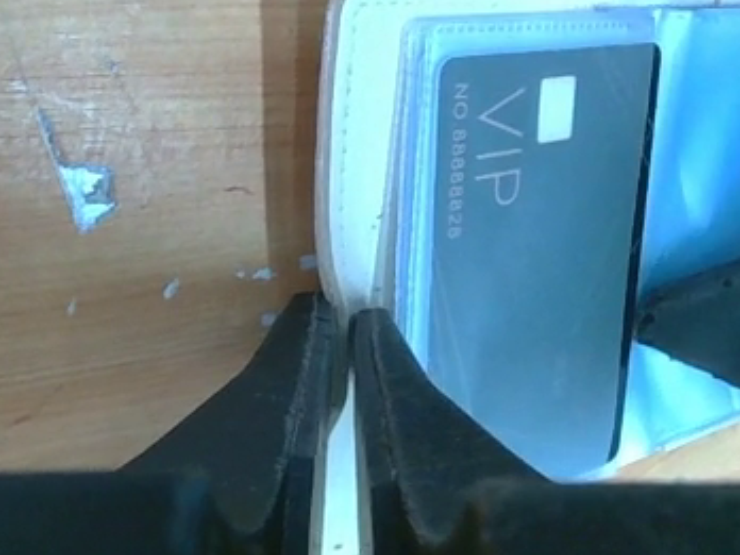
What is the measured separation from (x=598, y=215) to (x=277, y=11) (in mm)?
74

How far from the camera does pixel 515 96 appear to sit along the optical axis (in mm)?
153

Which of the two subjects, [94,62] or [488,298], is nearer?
[94,62]

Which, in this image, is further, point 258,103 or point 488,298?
point 488,298

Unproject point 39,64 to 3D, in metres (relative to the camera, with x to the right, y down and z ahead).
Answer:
(-0.043, -0.028, 0.117)

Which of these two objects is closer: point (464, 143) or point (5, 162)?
point (5, 162)

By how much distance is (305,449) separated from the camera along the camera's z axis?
96 mm

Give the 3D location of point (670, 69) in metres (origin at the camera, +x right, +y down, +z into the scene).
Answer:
(0.058, -0.041, 0.177)

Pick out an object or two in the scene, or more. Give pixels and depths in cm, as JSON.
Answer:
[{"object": "dark grey credit card", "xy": [536, 232], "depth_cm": 16.4}, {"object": "cream card holder", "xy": [358, 115], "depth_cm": 13.9}]

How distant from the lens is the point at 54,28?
0.384ft

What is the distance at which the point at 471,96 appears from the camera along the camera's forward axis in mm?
147

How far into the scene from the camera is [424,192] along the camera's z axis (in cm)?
14.6

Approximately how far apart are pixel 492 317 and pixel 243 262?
4.6cm

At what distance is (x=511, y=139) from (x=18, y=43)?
0.262ft

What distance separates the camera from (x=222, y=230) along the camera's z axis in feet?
0.46

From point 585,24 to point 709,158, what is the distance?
0.05m

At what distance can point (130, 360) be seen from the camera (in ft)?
0.45

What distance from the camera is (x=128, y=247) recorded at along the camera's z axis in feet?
0.43
